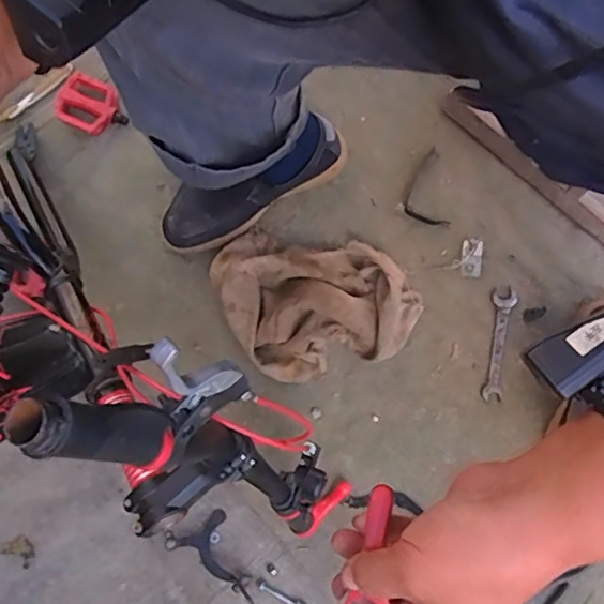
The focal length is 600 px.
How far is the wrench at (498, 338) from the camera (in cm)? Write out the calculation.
Edges: (505, 286), (494, 402)
Physical size across the view: about 15.4 cm
Apparent size = sqrt((505 - 494)^2 + (402 - 286)^2) = 117 px
Distance from the camera = focal length * physical size / apparent size = 600 * 15.4 / 117 = 79.0 cm
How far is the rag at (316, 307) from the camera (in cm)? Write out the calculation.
Edges: (220, 306), (424, 306)
Physical size across the view: about 26.4 cm
Apparent size = 424 - 220 = 204 px
Distance from the camera = focal length * physical size / apparent size = 600 * 26.4 / 204 = 77.6 cm
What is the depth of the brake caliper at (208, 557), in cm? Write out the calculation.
Edges: (220, 509), (251, 603)
Physical size across the view: about 12.4 cm
Apparent size = sqrt((251 - 220)^2 + (603 - 509)^2) = 99 px
Distance from the camera = focal length * physical size / apparent size = 600 * 12.4 / 99 = 75.2 cm
